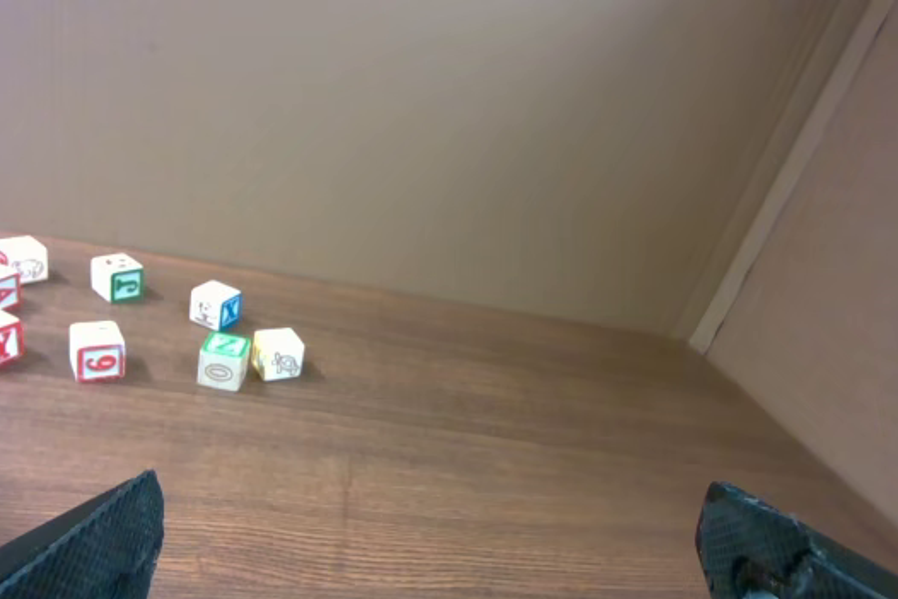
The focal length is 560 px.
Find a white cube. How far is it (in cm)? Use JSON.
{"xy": [98, 343], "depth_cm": 37.4}
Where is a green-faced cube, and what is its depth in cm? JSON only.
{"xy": [226, 348], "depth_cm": 40.3}
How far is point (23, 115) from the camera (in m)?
0.513
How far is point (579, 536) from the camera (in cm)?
36.6
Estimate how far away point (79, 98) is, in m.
0.515
